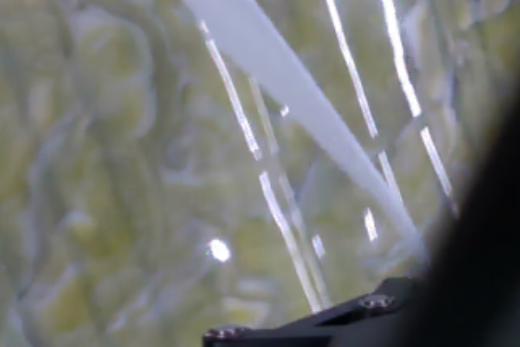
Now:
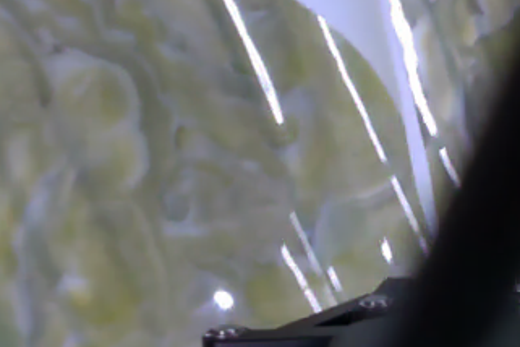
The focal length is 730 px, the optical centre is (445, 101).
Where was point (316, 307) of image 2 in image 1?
[298, 259]
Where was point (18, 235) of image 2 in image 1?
[33, 172]
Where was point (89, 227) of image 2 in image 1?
[99, 169]
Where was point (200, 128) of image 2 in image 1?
[204, 88]
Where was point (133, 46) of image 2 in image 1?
[149, 8]
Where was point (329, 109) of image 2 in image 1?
[326, 80]
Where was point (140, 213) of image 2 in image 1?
[145, 160]
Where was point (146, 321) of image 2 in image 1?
[144, 257]
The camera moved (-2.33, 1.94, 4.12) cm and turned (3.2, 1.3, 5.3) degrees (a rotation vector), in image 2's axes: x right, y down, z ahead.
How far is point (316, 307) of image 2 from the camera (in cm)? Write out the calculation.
Match in image 1: (298, 259)
Lens distortion: small
Corrected for the turn = (298, 259) rotated by (-3.2, -1.3, -5.3) degrees = (296, 317)
Parallax in x = 296 − 316 = -20 px
Pixels from centre = 296 − 445 = -149 px
Depth = (focal length × move right − pixels from centre × move ahead) / parallax = (730 × (-2.33) − (-149) × 4.12) / (-20) = (-1700.9 − (-613.88)) / (-20) = -1087.02 / (-20) = 54.4 cm
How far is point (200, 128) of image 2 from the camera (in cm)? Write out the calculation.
Match in image 1: (204, 88)
Lens distortion: small
Corrected for the turn = (204, 88) rotated by (-3.2, -1.3, -5.3) degrees = (187, 152)
Parallax in y = 152 − 128 = 24 px
Pixels from centre = 152 − 101 = 51 px
Depth = (focal length × move down − pixels from centre × move ahead) / parallax = (730 × 1.94 − 51 × 4.12) / 24 = (1416.2 − 210.12) / 24 = 1206.08 / 24 = 50.3 cm
